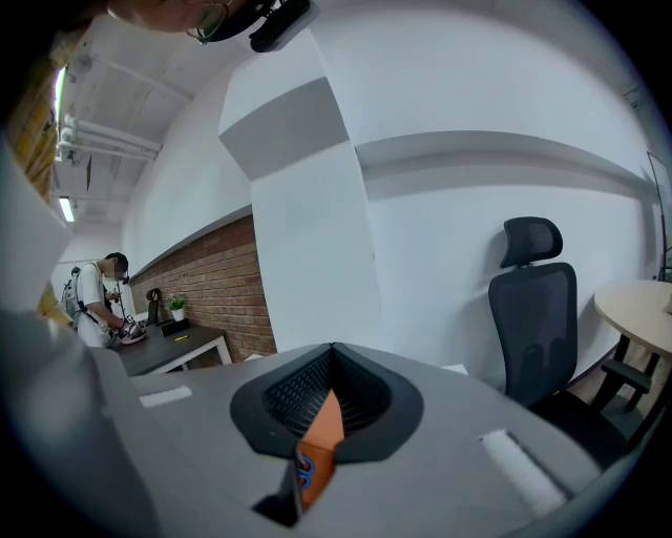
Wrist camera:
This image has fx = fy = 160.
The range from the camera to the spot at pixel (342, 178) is 433mm.
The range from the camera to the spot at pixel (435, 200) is 521mm.
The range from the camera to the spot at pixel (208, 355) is 919mm.
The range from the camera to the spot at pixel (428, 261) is 550mm.
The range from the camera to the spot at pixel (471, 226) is 488mm.
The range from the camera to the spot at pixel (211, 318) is 954mm.
